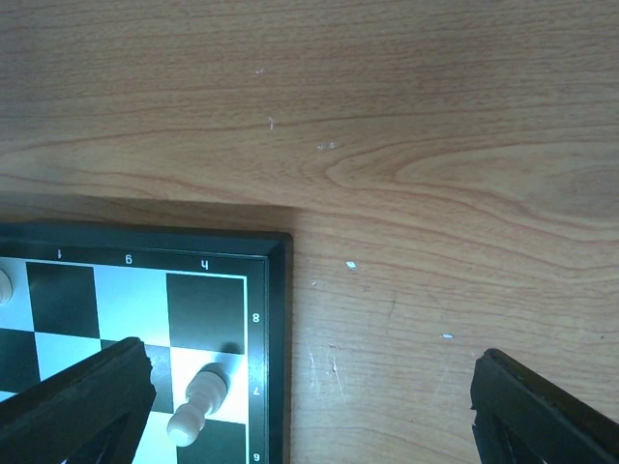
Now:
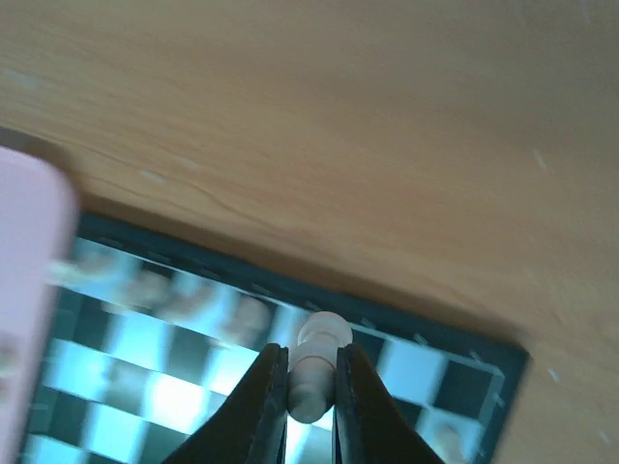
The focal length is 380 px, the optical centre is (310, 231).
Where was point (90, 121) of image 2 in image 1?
out of view
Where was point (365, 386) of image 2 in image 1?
on the gripper
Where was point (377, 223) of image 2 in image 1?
[53, 115]
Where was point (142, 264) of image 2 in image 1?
out of view
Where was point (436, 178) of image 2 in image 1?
[100, 21]
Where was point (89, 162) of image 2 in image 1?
out of view
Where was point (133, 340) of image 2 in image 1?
out of view
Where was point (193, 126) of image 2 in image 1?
out of view
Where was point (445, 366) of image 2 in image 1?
[169, 287]
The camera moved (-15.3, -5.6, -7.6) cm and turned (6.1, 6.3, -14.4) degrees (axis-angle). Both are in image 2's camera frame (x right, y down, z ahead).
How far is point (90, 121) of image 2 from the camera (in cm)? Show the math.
In image 1: out of view, so can't triangulate
Depth by eye ~ 23.9 cm
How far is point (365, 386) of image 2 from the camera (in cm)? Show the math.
In image 1: it moves with the camera, so can't triangulate
Depth by eye ~ 6.8 cm
